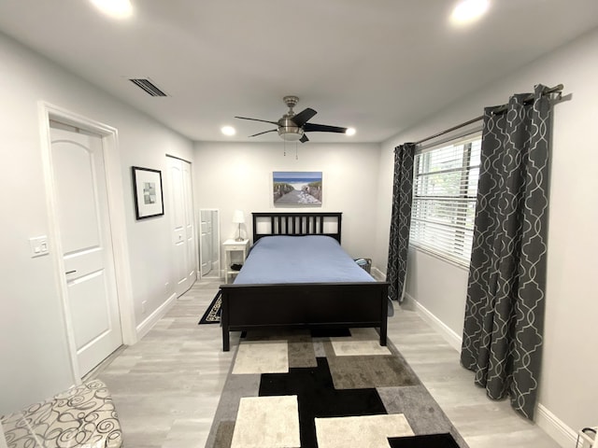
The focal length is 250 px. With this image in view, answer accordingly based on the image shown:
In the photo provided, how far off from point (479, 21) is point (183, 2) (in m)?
1.52

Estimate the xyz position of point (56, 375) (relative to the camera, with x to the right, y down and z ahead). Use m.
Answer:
(-1.72, 1.08, 1.75)

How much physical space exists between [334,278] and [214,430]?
155 centimetres

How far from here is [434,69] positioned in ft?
5.98

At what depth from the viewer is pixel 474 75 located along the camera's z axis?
6.28ft

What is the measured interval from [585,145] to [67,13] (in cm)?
290

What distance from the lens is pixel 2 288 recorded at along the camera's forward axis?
1.42 m

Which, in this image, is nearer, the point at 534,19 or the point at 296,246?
the point at 534,19

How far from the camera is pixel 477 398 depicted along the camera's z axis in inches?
74.5

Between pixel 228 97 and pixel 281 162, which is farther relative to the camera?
pixel 281 162

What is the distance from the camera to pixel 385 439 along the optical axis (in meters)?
1.55

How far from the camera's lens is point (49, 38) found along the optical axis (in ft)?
4.81

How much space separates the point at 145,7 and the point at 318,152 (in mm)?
3479

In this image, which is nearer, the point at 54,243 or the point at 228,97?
the point at 54,243

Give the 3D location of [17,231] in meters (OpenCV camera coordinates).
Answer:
(-1.71, 0.05, 1.50)

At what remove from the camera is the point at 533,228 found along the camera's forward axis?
1603mm

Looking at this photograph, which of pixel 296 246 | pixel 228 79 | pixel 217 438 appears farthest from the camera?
pixel 296 246

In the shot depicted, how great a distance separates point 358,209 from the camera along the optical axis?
469 centimetres

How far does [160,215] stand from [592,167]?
387 cm

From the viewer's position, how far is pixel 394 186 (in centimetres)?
352

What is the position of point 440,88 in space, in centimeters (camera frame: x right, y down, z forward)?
(124, -119, 216)

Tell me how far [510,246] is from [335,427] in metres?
1.71

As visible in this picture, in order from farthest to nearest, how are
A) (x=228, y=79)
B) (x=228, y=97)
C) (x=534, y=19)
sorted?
(x=228, y=97) > (x=228, y=79) > (x=534, y=19)
